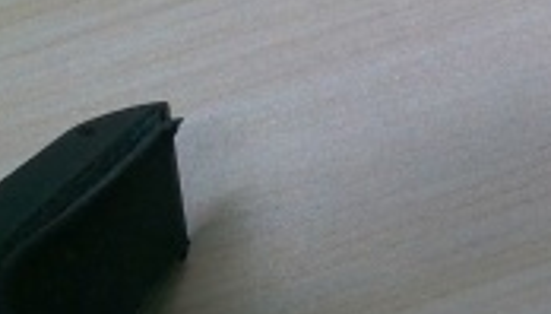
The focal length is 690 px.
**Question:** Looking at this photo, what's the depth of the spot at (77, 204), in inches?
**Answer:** 2.9 in

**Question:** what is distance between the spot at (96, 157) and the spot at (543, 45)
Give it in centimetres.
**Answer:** 6.9 cm

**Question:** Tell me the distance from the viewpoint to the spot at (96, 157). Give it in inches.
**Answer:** 3.2 in

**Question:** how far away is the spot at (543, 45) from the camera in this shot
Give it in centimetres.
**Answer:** 10.6 cm

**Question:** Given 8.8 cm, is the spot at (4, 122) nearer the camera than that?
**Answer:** no

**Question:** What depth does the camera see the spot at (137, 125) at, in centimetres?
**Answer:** 8.7 cm

